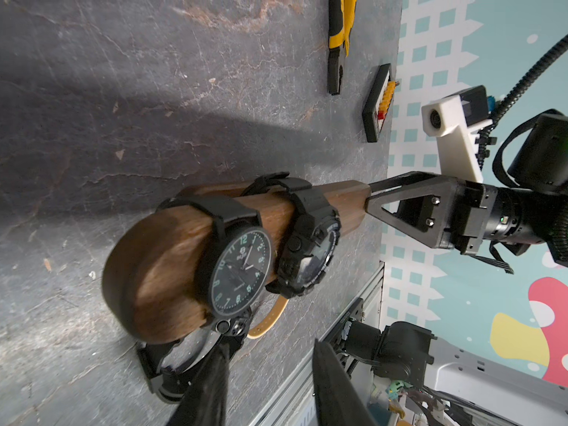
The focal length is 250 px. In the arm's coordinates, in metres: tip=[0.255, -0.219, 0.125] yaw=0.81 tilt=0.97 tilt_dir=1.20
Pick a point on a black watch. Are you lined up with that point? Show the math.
Black watch: at (312, 237)
Going straight down, the gripper lands at: (130, 285)
Error right in the picture ≈ 0.050 m
Error up in the picture ≈ 0.034 m
Picture right, in the arm's axes = (cos(yaw), sin(yaw)) = (cos(0.81), sin(0.81)) = (0.689, 0.724)
Picture up, in the arm's axes = (-sin(yaw), cos(yaw)) = (-0.724, 0.689)
Move = error right × picture right + error up × picture up = 0.050 × (0.689, 0.724) + 0.034 × (-0.724, 0.689) = (0.010, 0.060) m
Target = tip + move = (0.255, -0.219) + (0.010, 0.060) = (0.265, -0.159) m
Length of the move = √(0.010² + 0.060²) = 0.061 m
Lined up (within 0.02 m)? 0.061 ≥ 0.02, so no
